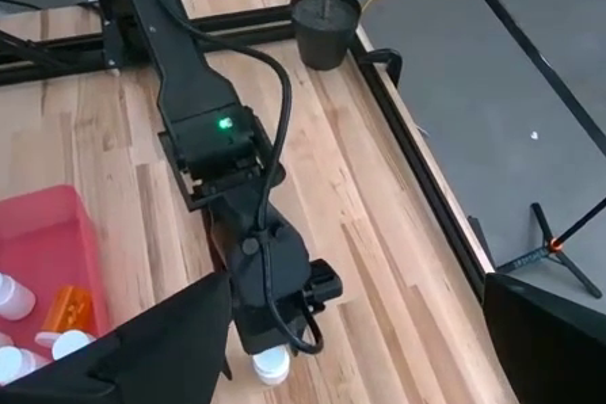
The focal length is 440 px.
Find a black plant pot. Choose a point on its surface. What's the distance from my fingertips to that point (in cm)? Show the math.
Where the fingertips would meet: at (365, 287), depth ≈ 10.9 cm
Black plant pot: at (324, 34), depth ≈ 71.2 cm
Ahead = object depth - fingertip depth = 71.2 - 10.9 = 60.3 cm
Right of the fingertips ≈ -0.8 cm
Down from the fingertips ≈ -30.7 cm
Total distance = √(ahead² + right² + down²) = √(60.3² + (-0.8)² + (-30.7)²) = 67.7 cm
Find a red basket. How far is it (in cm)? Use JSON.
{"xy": [23, 235], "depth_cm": 59.4}
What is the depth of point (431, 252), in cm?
62.3
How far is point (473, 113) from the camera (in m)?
1.95
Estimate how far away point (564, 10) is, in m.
2.38
